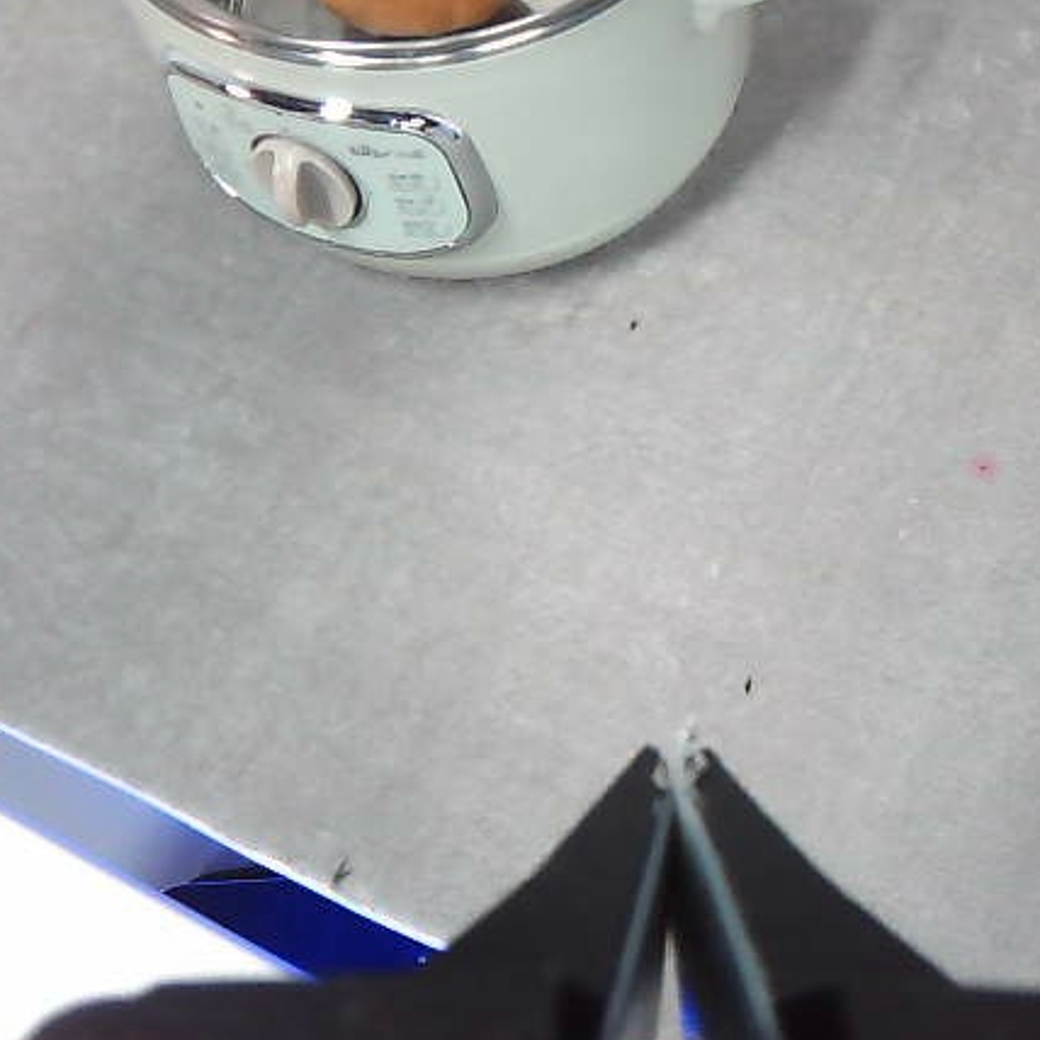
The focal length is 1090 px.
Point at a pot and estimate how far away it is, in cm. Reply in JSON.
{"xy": [460, 137], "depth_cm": 37.7}
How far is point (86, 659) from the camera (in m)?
0.426
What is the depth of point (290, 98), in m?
0.369
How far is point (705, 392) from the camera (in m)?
0.459
